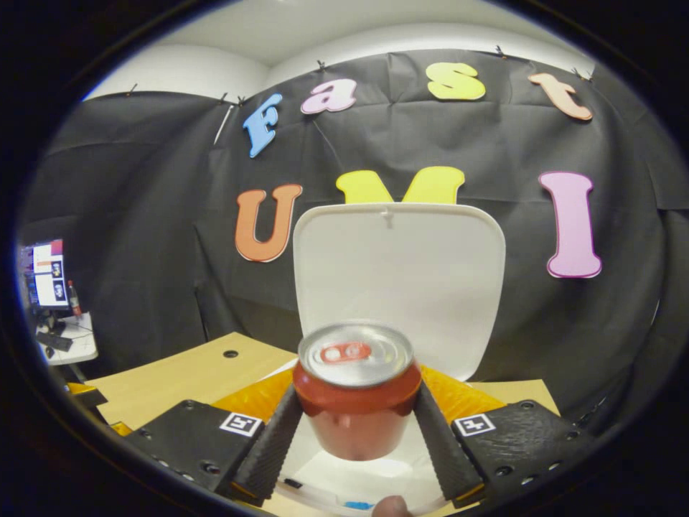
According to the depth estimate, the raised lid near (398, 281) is seven inches from the camera.
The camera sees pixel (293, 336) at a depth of twenty-nine inches.
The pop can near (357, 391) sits three inches from the camera.
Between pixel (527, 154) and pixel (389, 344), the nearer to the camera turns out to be pixel (389, 344).
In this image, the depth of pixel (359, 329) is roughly four inches.
